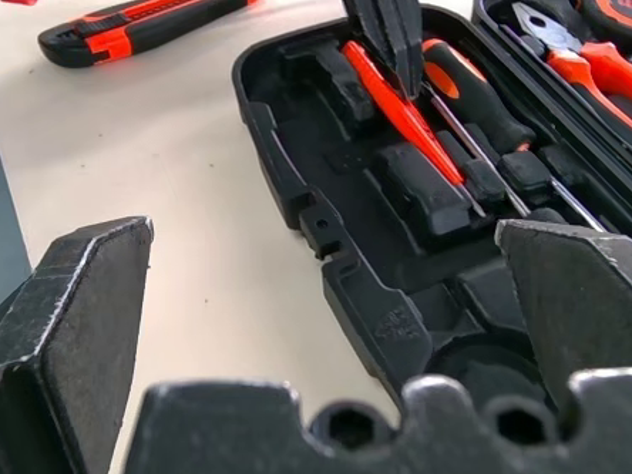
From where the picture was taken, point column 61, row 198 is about 25 cm away.
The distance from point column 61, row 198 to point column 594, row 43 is 29 cm.
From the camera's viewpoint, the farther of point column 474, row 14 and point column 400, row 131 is point column 474, row 14.
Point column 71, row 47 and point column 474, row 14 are 22 cm apart.
